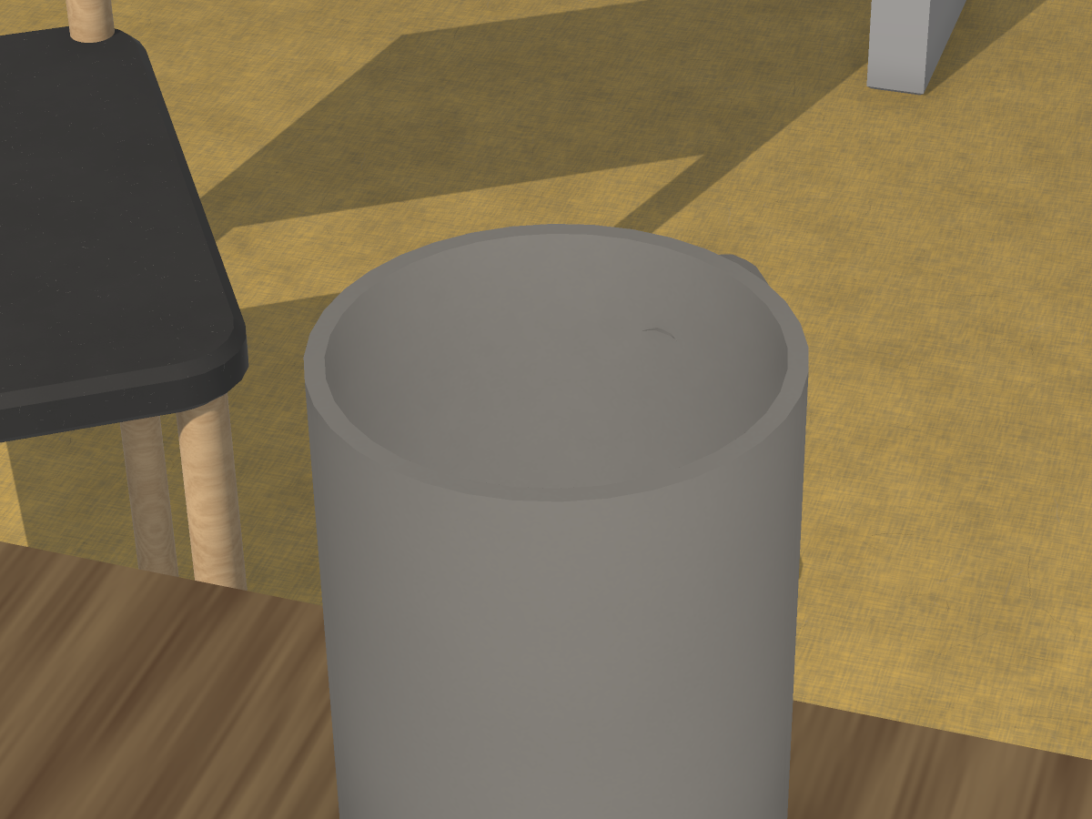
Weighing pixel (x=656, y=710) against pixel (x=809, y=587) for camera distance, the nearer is pixel (x=656, y=710).
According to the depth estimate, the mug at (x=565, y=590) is 364 mm from the camera.
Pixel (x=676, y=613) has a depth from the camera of 371 mm.
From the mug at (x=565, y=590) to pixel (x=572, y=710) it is 21 mm.
